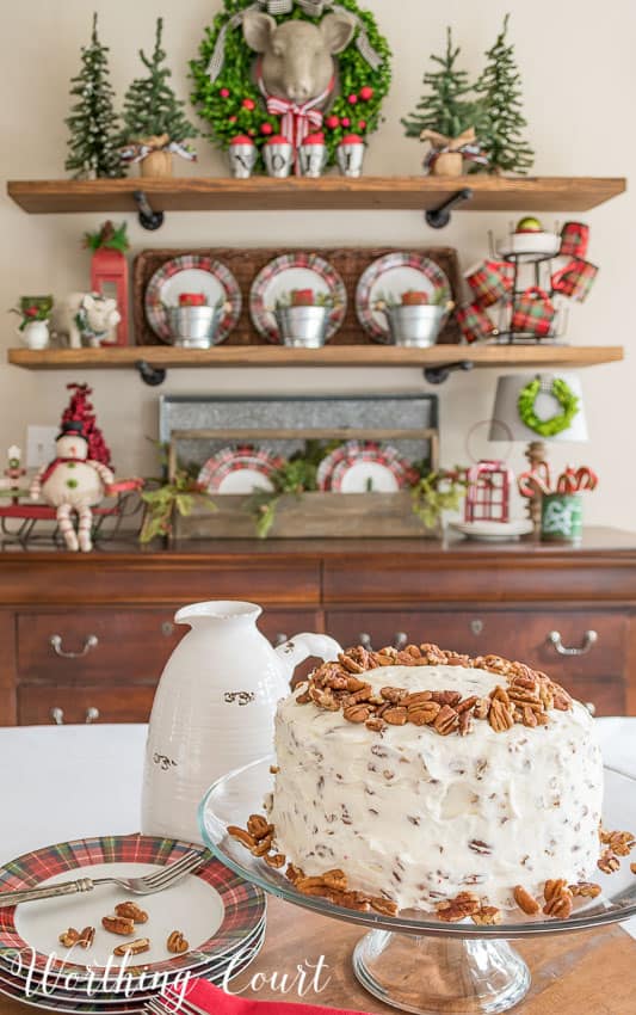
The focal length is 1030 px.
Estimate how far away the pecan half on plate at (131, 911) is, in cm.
78.6
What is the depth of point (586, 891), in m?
0.762
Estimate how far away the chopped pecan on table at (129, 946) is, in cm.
74.0
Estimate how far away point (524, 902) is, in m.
0.743
